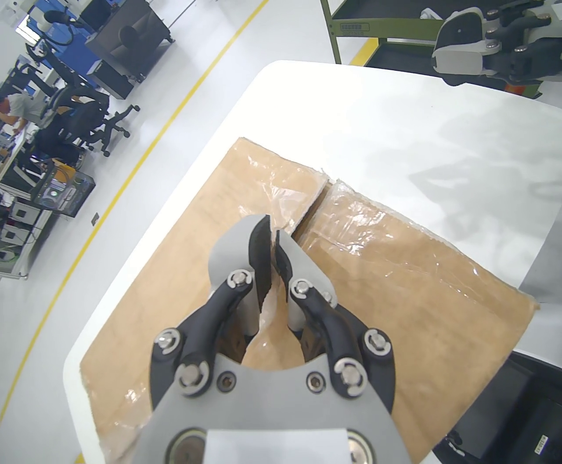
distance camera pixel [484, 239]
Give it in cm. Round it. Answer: 23 cm
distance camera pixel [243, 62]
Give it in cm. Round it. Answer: 173 cm
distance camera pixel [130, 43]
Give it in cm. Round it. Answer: 239 cm
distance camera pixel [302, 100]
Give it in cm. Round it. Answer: 42 cm
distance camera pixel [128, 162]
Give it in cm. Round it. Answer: 204 cm
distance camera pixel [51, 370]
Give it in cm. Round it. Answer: 157 cm
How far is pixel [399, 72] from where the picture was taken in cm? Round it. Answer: 34 cm
